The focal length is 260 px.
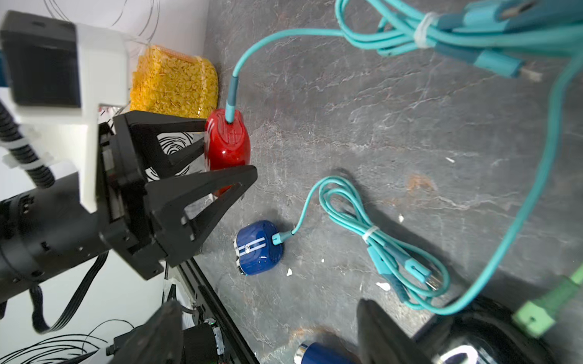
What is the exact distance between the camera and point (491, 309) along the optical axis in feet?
0.51

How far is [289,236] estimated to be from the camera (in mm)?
289

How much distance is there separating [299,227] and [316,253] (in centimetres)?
3.3

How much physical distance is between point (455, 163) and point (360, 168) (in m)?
0.07

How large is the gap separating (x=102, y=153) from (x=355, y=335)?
0.811ft

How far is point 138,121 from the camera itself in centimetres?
18.6

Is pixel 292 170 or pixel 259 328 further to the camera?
pixel 259 328

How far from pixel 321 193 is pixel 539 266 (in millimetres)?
141

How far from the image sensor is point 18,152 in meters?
0.12

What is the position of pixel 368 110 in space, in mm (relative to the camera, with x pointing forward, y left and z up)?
(232, -67, 59)

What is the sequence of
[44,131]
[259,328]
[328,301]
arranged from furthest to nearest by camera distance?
[259,328]
[328,301]
[44,131]

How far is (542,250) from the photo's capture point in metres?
0.15

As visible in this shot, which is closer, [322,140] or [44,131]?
[44,131]

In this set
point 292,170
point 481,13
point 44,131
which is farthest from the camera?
point 292,170

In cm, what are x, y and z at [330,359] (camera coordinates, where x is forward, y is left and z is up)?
(23.8, -3.3, -14.4)

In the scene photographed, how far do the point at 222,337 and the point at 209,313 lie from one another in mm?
52

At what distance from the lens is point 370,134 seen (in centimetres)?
22.9

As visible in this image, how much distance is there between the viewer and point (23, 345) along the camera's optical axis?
511mm

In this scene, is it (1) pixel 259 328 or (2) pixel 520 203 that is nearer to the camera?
(2) pixel 520 203

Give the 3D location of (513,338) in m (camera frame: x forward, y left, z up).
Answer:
(0.145, -0.111, -0.073)

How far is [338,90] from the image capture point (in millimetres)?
255

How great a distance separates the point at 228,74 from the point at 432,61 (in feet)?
1.08

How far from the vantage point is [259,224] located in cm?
31.3
